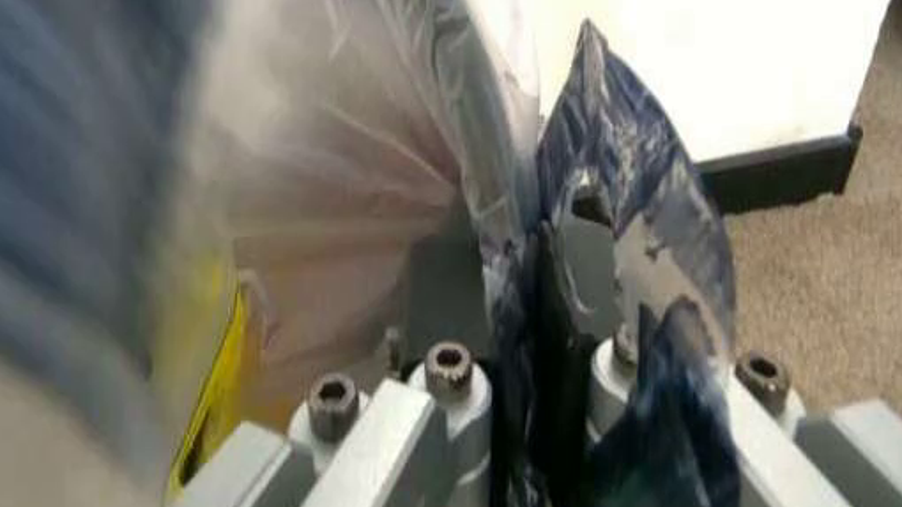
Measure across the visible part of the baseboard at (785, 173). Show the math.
True size ~ 5.2 cm
Edges: (779, 147), (794, 203)
Apparent size = sqrt((794 - 779)**2 + (203 - 147)**2) = 58 px
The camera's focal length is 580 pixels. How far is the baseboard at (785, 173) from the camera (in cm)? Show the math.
Distance = focal length * true size / apparent size = 580 * 5.2 / 58 = 52.0 cm
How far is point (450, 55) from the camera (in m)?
0.108
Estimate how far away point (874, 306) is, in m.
0.470
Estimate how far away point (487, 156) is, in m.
0.108
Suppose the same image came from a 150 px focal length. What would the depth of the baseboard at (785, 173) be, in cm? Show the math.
Distance = focal length * true size / apparent size = 150 * 5.2 / 58 = 13.4 cm
